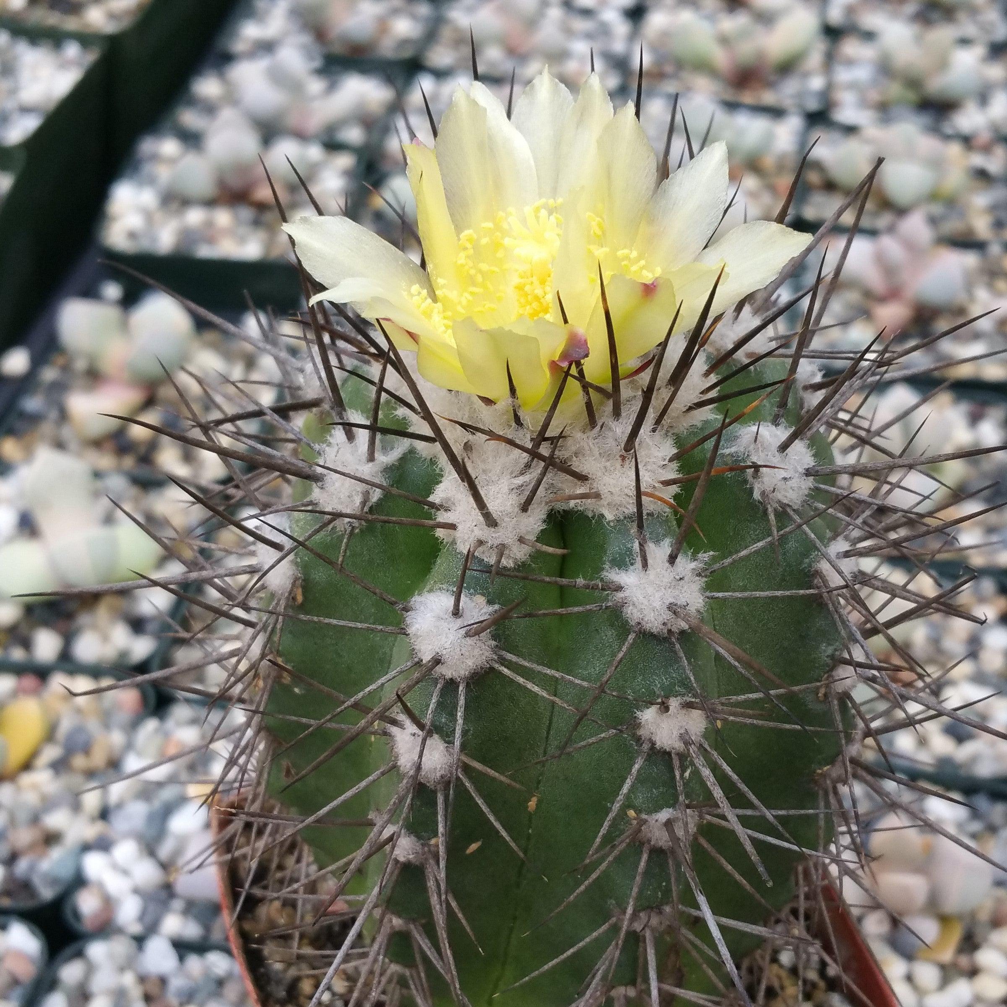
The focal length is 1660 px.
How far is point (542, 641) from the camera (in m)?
0.16
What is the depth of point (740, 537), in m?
0.16
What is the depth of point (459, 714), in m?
0.15
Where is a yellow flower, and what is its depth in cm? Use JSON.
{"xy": [544, 244], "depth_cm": 15.7}
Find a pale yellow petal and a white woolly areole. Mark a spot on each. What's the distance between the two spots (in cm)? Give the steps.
Pale yellow petal: pixel (432, 212), depth ≈ 15.5 cm
White woolly areole: pixel (498, 498), depth ≈ 15.4 cm
Offset in the image plane ≈ 2.7 cm
Depth offset = 15.5 - 15.4 = 0.1 cm
Distance = √(offset in the image plane² + depth offset²) = √(2.7² + 0.1²) = 2.7 cm
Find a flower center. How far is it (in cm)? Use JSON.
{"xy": [513, 270], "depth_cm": 15.7}
